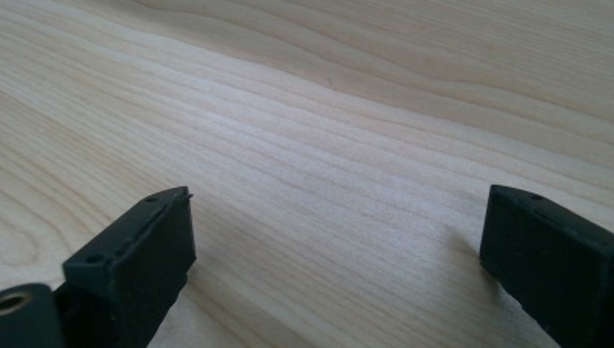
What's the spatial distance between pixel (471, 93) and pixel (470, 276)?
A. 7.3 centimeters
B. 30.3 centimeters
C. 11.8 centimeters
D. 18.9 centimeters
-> A.
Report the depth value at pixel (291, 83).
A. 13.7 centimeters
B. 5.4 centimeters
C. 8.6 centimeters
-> A.
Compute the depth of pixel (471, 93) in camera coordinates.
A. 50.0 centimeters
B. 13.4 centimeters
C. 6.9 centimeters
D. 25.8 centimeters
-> B.
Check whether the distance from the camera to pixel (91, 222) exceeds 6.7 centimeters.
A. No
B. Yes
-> B.
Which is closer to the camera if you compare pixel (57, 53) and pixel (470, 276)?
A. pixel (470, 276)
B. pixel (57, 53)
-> A.
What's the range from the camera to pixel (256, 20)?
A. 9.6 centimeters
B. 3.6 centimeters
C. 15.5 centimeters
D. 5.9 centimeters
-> C.
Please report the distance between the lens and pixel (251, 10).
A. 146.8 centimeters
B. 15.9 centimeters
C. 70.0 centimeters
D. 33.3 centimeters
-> B.
